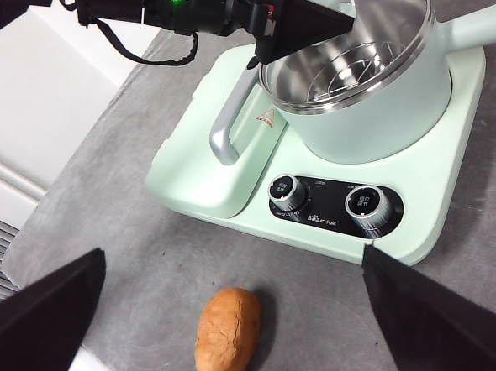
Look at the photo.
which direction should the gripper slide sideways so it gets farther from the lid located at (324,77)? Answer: left
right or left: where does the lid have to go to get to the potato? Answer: left
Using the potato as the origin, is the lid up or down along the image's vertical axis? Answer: up
